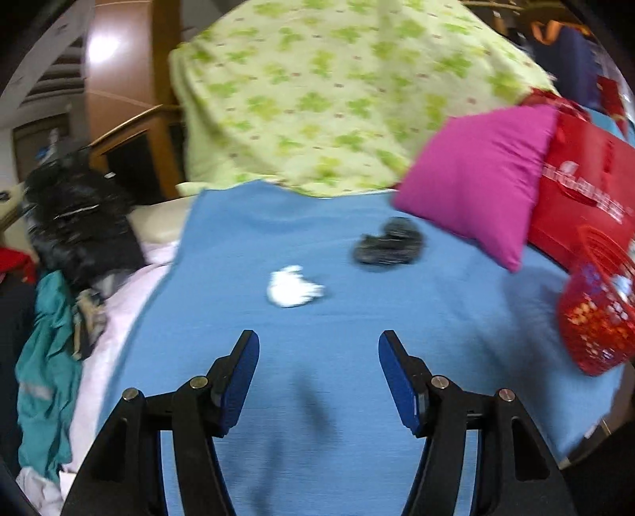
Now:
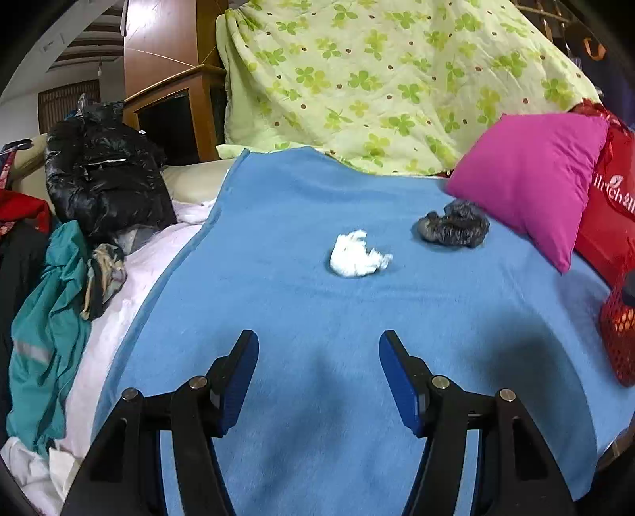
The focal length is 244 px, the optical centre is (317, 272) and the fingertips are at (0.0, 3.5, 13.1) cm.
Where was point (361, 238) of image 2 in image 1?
[295, 271]
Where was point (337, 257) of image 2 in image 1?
[273, 291]
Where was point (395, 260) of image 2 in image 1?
[330, 287]
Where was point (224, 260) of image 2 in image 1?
[187, 300]
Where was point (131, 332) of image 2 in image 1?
[117, 366]
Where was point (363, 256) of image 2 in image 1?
[299, 287]
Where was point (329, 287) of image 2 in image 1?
[270, 317]
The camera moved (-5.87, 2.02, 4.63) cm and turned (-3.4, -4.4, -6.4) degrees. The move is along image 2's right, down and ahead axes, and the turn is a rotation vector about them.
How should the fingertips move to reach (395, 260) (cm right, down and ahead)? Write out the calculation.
Same point in image 1: (330, 287)
Lens distortion: small
Without the rotation = (330, 287) rotated by (3.4, 4.4, 6.4) degrees = (348, 275)
Disparity in x = 348 - 395 = -47 px
Pixels from centre = 348 - 317 = 31 px
Depth = (focal length * move right - pixels from centre * move ahead) / disparity = (244 * (-5.87) - 31 * 4.63) / (-47) = (-1432.28 - 143.53) / (-47) = -1575.81 / (-47) = 33.5 cm
Right of the camera ~ 11.2 cm
Down from the camera ~ -1.7 cm
Offset = (right, down, depth) - fingertips = (11.2, -1.7, 33.5) - (0.0, 3.5, 13.1) = (11.2, -5.2, 20.4) cm
Would the fingertips close on that exact spot? no
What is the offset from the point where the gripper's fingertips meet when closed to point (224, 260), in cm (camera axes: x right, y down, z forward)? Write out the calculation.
Same point in image 1: (187, 300)
Lens distortion: too large to triangulate
Estimated depth ~ 35.4 cm
Right of the camera ~ -14.2 cm
Down from the camera ~ -1.8 cm
Offset = (right, down, depth) - fingertips = (-14.2, -1.8, 35.4) - (0.0, 3.5, 13.1) = (-14.2, -5.3, 22.3) cm
Would the fingertips close on that exact spot? no
